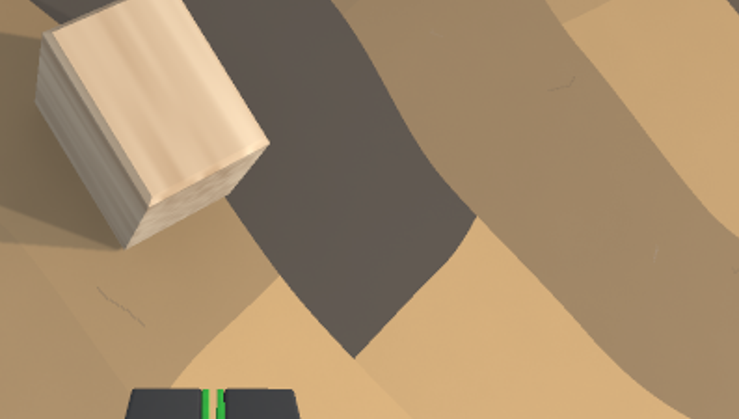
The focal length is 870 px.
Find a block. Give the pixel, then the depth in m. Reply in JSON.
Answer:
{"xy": [146, 112], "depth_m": 0.164}

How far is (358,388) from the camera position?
202 millimetres

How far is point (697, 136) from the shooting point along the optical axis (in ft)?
0.875

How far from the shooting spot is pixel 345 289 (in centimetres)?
20.8

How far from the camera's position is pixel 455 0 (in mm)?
247

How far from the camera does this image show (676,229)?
254 mm

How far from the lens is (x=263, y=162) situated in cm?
20.9

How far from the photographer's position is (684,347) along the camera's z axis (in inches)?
9.57
